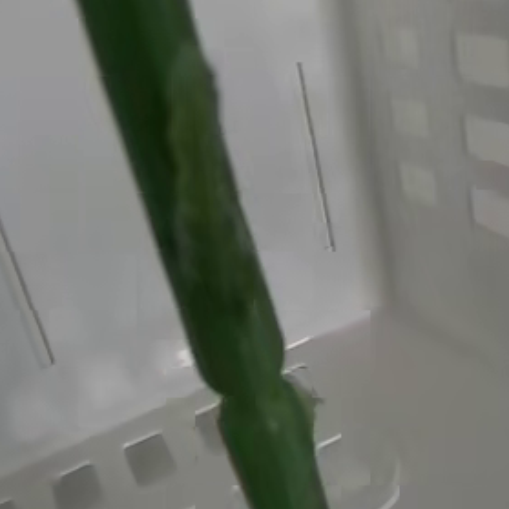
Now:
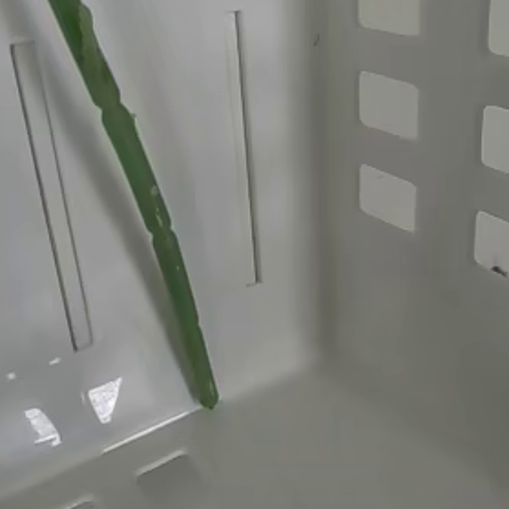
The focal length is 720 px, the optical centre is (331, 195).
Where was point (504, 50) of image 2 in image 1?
[470, 75]
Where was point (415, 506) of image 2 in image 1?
[449, 399]
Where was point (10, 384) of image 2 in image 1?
[172, 321]
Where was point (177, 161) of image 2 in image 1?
[268, 168]
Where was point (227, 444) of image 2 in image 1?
[319, 364]
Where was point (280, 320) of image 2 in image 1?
[354, 276]
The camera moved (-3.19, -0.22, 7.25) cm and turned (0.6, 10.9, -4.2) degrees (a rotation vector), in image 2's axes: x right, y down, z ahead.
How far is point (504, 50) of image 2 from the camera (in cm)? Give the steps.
Same point in image 1: (470, 75)
Lens distortion: small
Corrected for the turn = (470, 75) rotated by (-0.6, -10.9, 4.2) degrees = (339, 90)
Parallax in x = 339 − 504 = -165 px
Pixels from centre = 339 − 331 = 8 px
Depth = (focal length × move right − pixels from centre × move ahead) ÷ parallax = (720 × (-3.19) − 8 × 7.25) ÷ (-165) = (-2296.8 − 58) ÷ (-165) = -2354.8 ÷ (-165) = 14.3 cm
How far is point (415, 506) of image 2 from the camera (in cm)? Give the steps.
Same point in image 1: (449, 399)
Lens distortion: small
Corrected for the turn = (449, 399) rotated by (-0.6, -10.9, 4.2) degrees = (296, 408)
Parallax in x = 296 − 415 = -119 px
Pixels from centre = 296 − 331 = -35 px
Depth = (focal length × move right − pixels from centre × move ahead) ÷ parallax = (720 × (-3.19) − (-35) × 7.25) ÷ (-119) = (-2296.8 − (-253.75)) ÷ (-119) = -2043.05 ÷ (-119) = 17.2 cm
